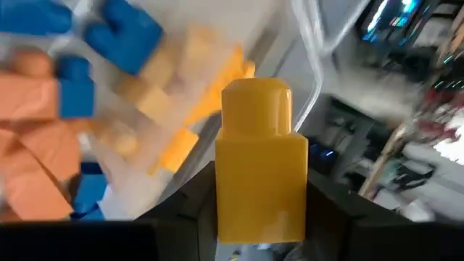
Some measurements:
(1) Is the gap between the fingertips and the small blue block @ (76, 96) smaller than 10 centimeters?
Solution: No
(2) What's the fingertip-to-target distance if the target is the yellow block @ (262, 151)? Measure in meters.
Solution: Approx. 0.032 meters
